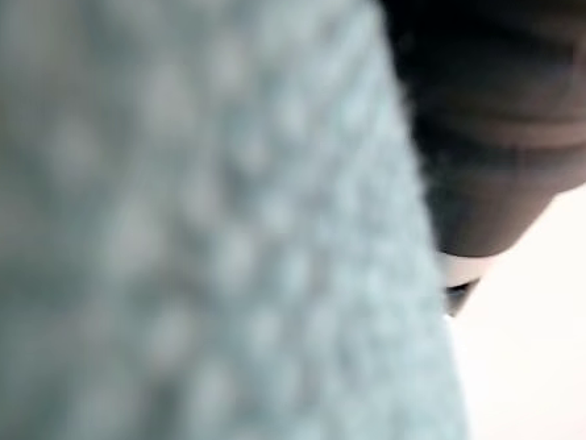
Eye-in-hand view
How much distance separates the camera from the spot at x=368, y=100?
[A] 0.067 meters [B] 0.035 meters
A
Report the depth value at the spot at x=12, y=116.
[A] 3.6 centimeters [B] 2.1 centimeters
A
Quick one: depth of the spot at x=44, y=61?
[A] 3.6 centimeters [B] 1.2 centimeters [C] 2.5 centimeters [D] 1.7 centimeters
A
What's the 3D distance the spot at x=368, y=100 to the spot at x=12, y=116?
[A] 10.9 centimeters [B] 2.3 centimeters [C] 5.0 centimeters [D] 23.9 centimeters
C
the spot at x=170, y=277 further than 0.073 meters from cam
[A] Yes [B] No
B
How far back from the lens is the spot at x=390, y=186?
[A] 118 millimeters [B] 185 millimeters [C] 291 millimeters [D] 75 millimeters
D
